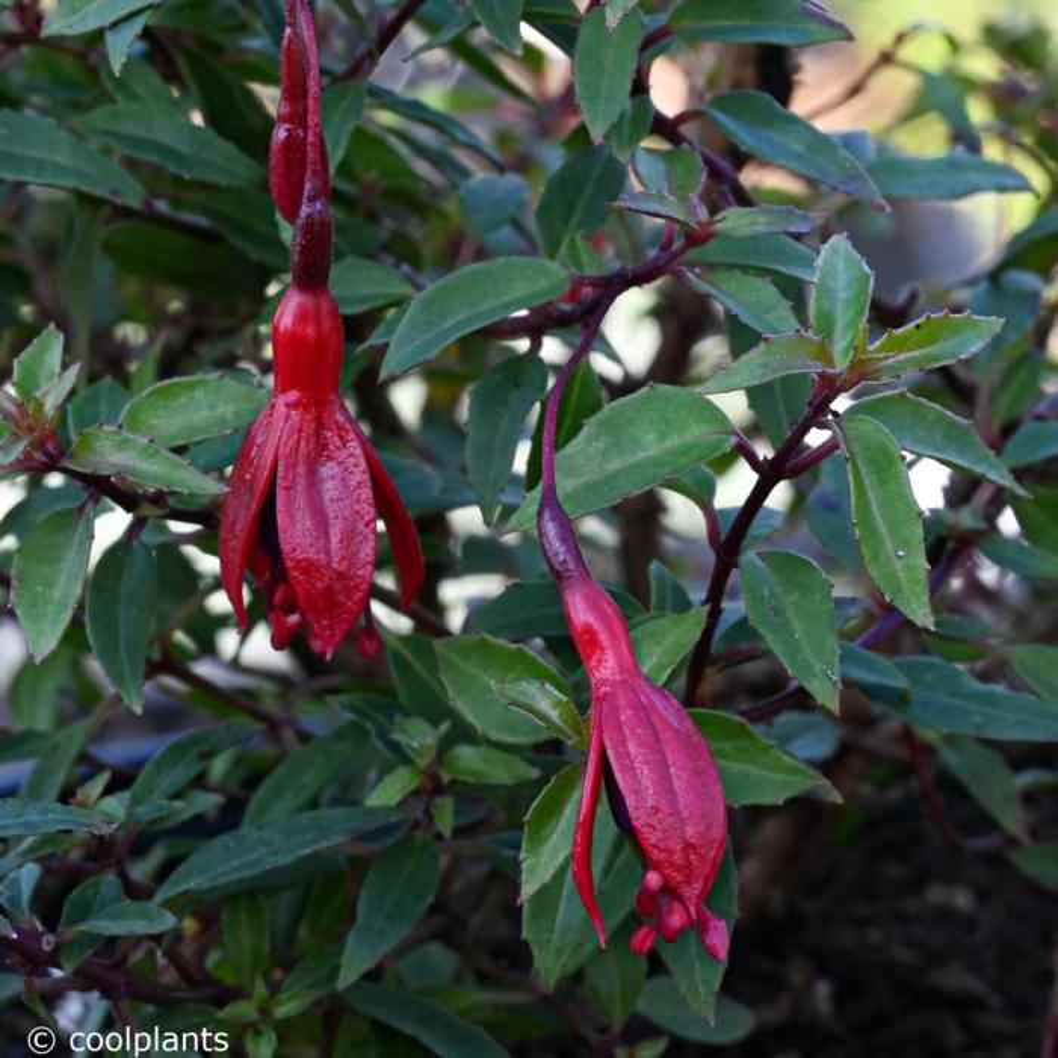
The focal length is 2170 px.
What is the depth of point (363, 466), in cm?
22.3
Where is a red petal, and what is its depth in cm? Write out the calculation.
Location: (325, 519)
Opposite edges: (316, 401), (334, 649)
Apparent size = √((334 − 316)² + (649 − 401)²) = 249 px
Actual size ≈ 2.5 cm
Depth = focal length × actual size / apparent size = 2170 × 2.5 / 249 = 21.8 cm
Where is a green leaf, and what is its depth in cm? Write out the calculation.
Location: (268, 847)
Opposite edges: (162, 883), (395, 810)
Apparent size = √((395 − 162)² + (883 − 810)²) = 244 px
Actual size ≈ 3.0 cm
Depth = focal length × actual size / apparent size = 2170 × 3.0 / 244 = 26.7 cm
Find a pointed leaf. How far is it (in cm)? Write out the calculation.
Location: (887, 517)
Opposite edges: (859, 416), (916, 623)
Apparent size = √((916 − 859)² + (623 − 416)²) = 215 px
Actual size ≈ 2.2 cm
Depth = focal length × actual size / apparent size = 2170 × 2.2 / 215 = 22.2 cm
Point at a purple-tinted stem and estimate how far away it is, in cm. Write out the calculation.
Location: (549, 498)
Opposite edges: (552, 573), (612, 283)
Apparent size = √((612 − 552)² + (573 − 283)²) = 296 px
Actual size ≈ 3.0 cm
Depth = focal length × actual size / apparent size = 2170 × 3.0 / 296 = 22.0 cm
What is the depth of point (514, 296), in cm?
24.8
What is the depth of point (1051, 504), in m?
0.299
